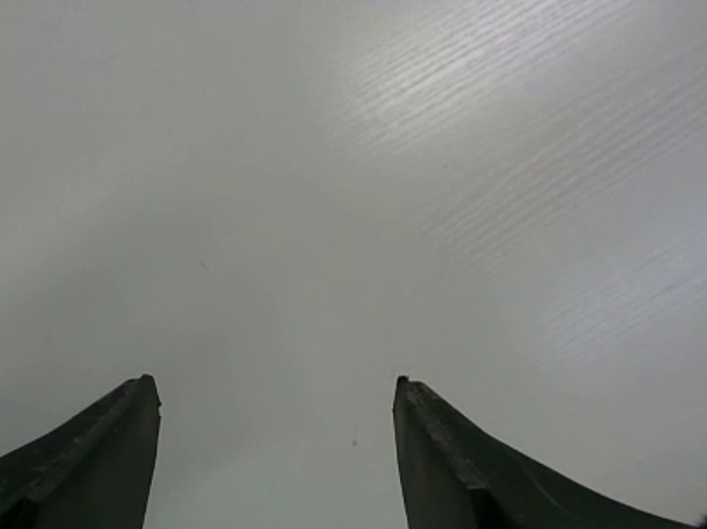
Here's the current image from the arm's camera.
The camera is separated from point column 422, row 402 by 12.5 cm.
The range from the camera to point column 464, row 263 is 38.0 cm.
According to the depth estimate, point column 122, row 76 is 35.0 cm from the camera.
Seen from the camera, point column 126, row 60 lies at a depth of 34.9 cm.
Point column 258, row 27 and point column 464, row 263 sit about 16.3 cm from each other.
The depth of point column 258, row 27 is 35.3 cm.
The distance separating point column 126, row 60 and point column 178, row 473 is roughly 22.6 cm.
